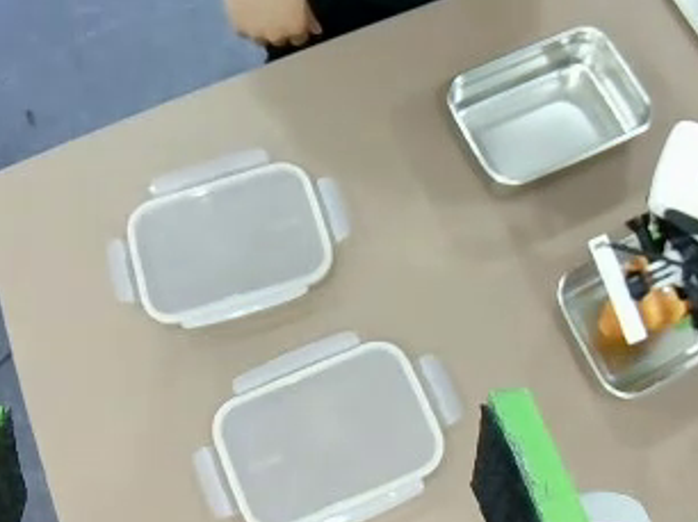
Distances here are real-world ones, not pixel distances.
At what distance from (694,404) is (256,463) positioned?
0.41 m

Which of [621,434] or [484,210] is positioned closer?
[621,434]

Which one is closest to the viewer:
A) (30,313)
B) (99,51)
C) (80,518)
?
(80,518)

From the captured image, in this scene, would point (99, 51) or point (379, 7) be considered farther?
point (99, 51)

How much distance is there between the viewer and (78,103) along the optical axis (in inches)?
73.19

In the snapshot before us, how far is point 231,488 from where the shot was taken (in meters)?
0.71

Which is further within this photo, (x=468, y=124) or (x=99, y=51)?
(x=99, y=51)

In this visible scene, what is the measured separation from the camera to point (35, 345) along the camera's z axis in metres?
0.76

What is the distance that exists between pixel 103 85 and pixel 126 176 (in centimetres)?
116.0

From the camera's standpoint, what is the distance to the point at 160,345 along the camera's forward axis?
0.76 m

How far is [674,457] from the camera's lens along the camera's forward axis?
712 mm

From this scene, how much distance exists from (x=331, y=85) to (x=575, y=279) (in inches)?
12.51

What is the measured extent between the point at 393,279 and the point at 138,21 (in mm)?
1418

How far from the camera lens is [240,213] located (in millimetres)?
798

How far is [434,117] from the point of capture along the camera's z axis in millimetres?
832

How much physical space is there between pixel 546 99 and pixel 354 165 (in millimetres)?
215

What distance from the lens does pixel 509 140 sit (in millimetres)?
820

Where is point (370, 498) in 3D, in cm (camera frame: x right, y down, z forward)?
(2.2, 20.9, 71.0)

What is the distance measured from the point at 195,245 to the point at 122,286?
82mm

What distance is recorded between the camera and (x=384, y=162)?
81.5cm

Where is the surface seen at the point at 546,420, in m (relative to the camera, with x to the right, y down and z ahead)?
(0.180, 0.145, 0.728)

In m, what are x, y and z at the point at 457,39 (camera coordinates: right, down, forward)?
(0.120, -0.235, 0.863)

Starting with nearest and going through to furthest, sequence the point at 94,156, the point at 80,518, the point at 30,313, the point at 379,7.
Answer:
1. the point at 80,518
2. the point at 30,313
3. the point at 94,156
4. the point at 379,7
